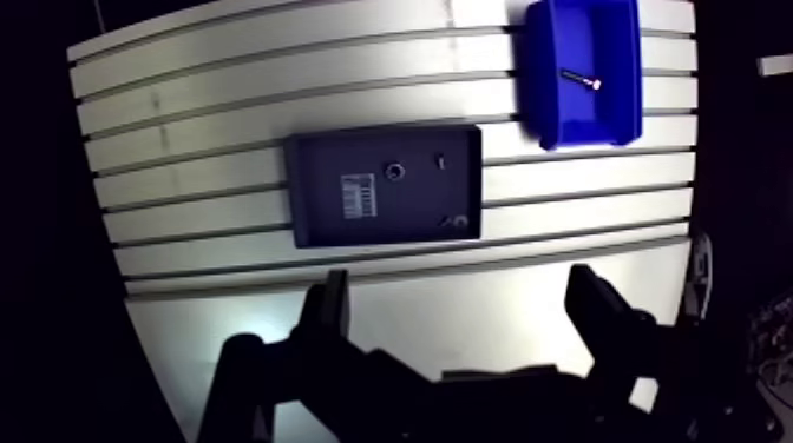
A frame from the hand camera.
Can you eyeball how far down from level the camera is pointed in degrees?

71

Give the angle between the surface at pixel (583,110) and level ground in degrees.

1

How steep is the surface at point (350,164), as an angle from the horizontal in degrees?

2

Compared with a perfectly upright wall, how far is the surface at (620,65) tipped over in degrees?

5

